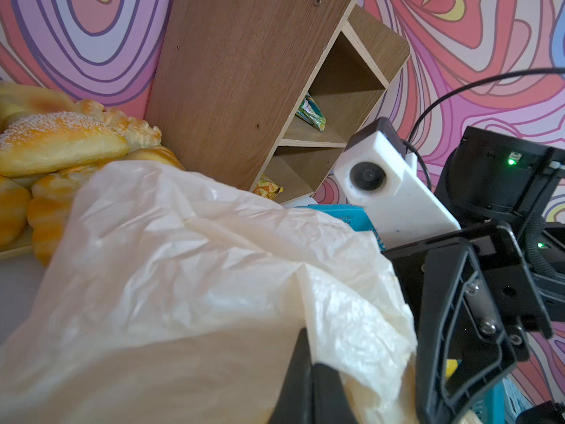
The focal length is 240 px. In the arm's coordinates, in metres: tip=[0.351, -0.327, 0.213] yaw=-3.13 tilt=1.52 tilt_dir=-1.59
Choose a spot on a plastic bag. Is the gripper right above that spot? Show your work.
Plastic bag: at (166, 227)
Going straight down, the gripper lands at: (308, 345)
Gap right in the picture ≈ -0.069 m
Gap up in the picture ≈ 0.029 m
Picture right, in the arm's axes = (cos(yaw), sin(yaw)) = (cos(-3.13), sin(-3.13)) = (-1.000, -0.012)
Picture up, in the arm's axes = (-sin(yaw), cos(yaw)) = (0.012, -1.000)
Move = gap right × picture right + gap up × picture up = -0.069 × (-1.000, -0.012) + 0.029 × (0.012, -1.000) = (0.069, -0.028) m
New position = tip + move = (0.351, -0.327) + (0.069, -0.028) = (0.420, -0.355) m
Distance to move = √(0.069² + (-0.028)²) = 0.074 m
Lined up (within 0.02 m)? 0.074 ≥ 0.02, so no
